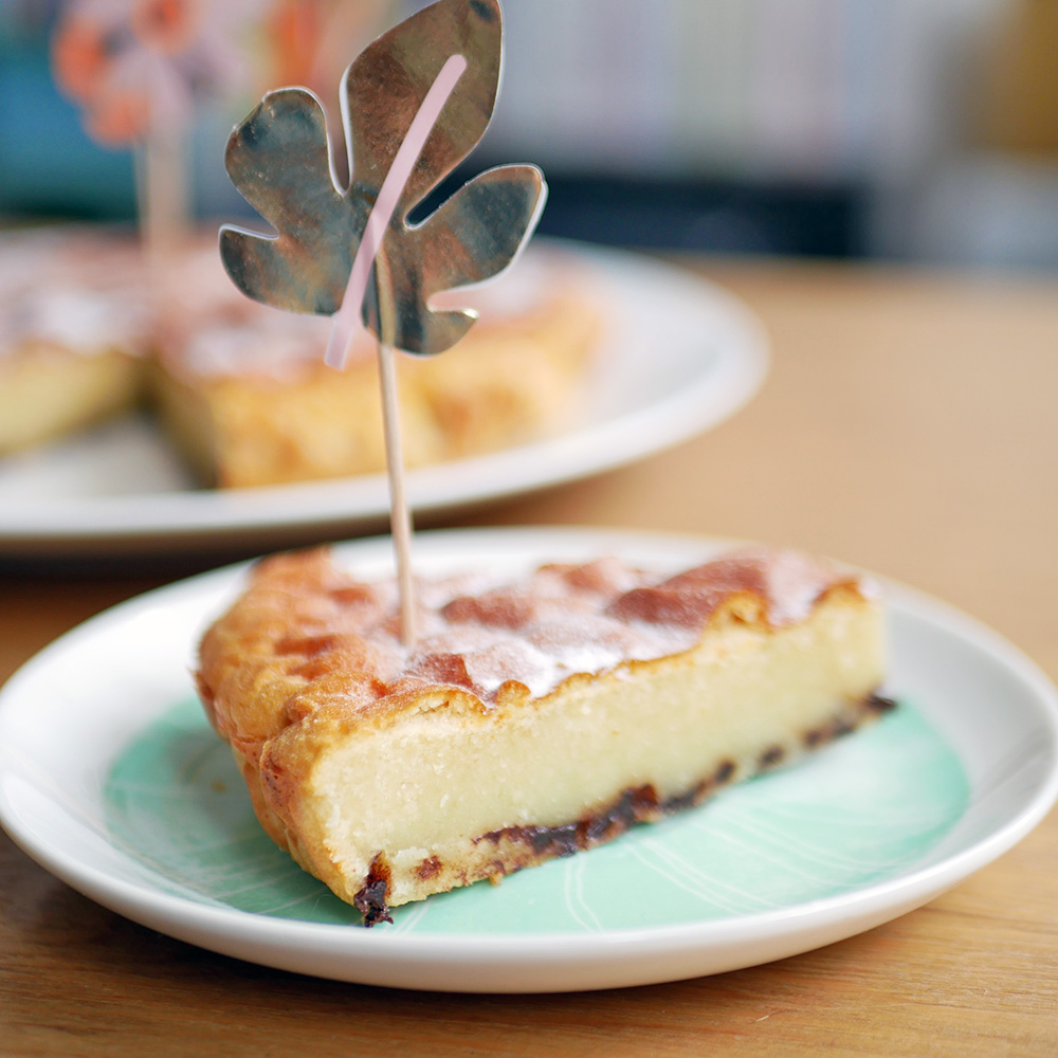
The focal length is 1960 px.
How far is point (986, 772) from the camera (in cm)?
31.0
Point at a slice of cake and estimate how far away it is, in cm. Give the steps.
Position in the image: (525, 704)
Edge pixels: (234, 746), (879, 656)
Size in pixels = sqrt((879 - 234)^2 + (746 - 656)^2) = 651 px
Real size ≈ 10.2 cm
Depth = focal length * real size / size in pixels = 1960 * 10.2 / 651 = 30.7 cm
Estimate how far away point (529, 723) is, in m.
0.298
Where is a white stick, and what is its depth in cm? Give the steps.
Position in the image: (394, 462)
Edge pixels: (381, 259), (409, 646)
Size in pixels = sqrt((409 - 381)^2 + (646 - 259)^2) = 388 px
Real size ≈ 6.2 cm
Depth = focal length * real size / size in pixels = 1960 * 6.2 / 388 = 31.3 cm
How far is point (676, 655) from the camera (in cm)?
30.8
